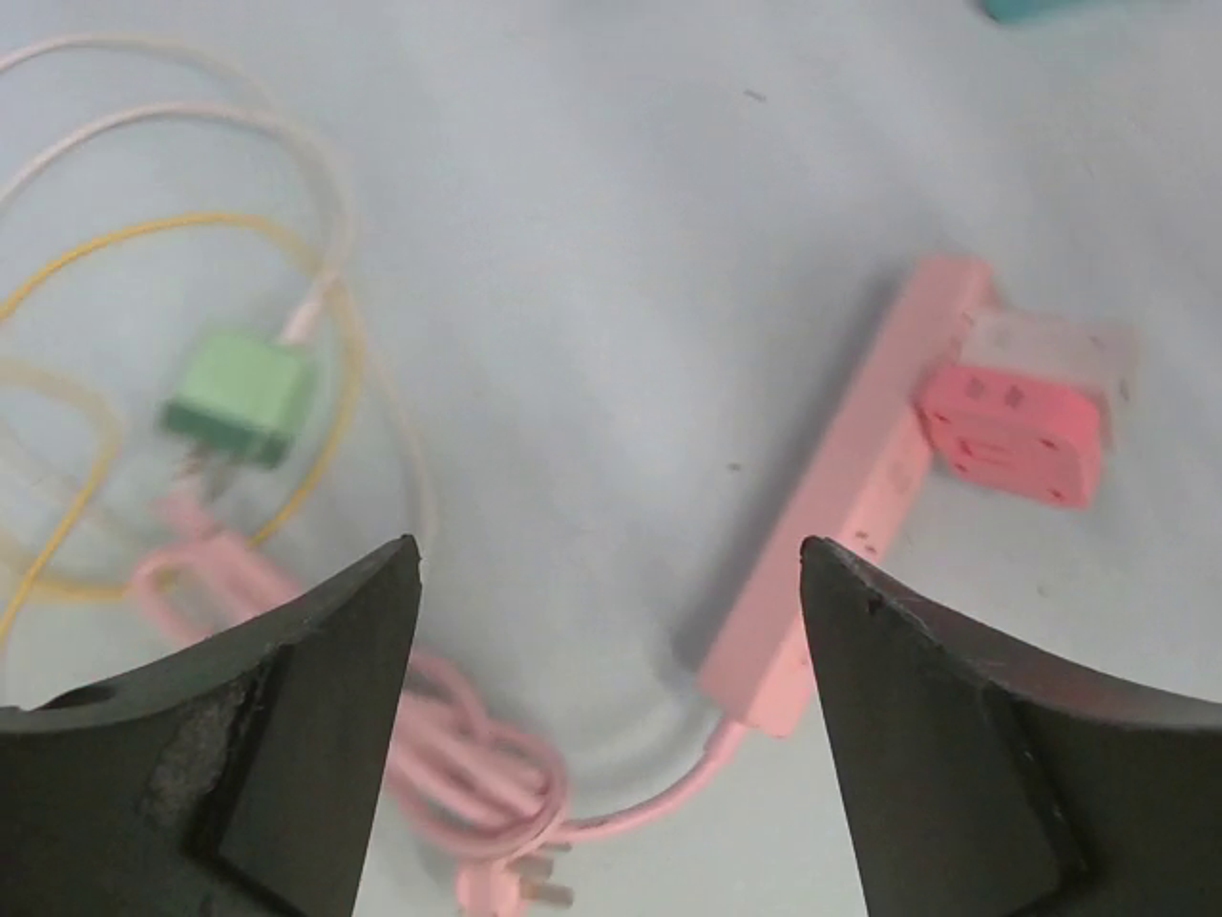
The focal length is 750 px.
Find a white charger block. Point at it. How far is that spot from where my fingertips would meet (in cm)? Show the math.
Where the fingertips would meet: pixel (608, 553), depth ≈ 14.9 cm
White charger block: pixel (1083, 354), depth ≈ 25.8 cm
Forward = object depth - fingertip depth = 25.8 - 14.9 = 10.9 cm
Right of the fingertips ≈ 16.4 cm
Down from the fingertips ≈ -5.6 cm
Straight-line distance = √(forward² + right² + down²) = √(10.9² + 16.4² + (-5.6)²) = 20.5 cm
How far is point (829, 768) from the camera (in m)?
0.30
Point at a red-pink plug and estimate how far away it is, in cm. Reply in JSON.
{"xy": [1020, 434], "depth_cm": 25.1}
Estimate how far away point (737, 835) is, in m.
0.29
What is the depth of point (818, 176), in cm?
33.0
